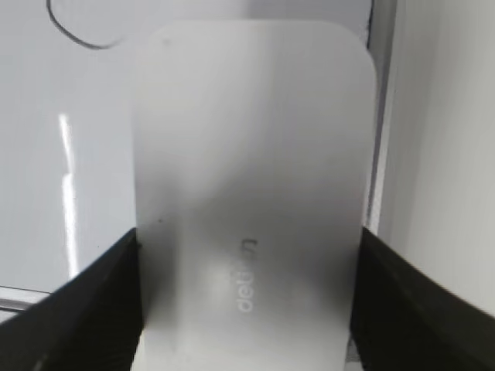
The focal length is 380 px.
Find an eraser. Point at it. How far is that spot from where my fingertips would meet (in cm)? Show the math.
Where the fingertips would meet: pixel (245, 250), depth ≈ 12.1 cm
Eraser: pixel (251, 192), depth ≈ 10.5 cm
Forward = object depth - fingertip depth = 10.5 - 12.1 = -1.6 cm
Right of the fingertips ≈ 0.2 cm
Down from the fingertips ≈ -2.0 cm
Distance = sqrt(forward^2 + right^2 + down^2) = sqrt((-1.6)^2 + 0.2^2 + (-2.0)^2) = 2.6 cm
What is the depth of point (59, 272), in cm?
27.6
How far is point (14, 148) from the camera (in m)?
0.261
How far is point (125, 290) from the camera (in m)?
0.095
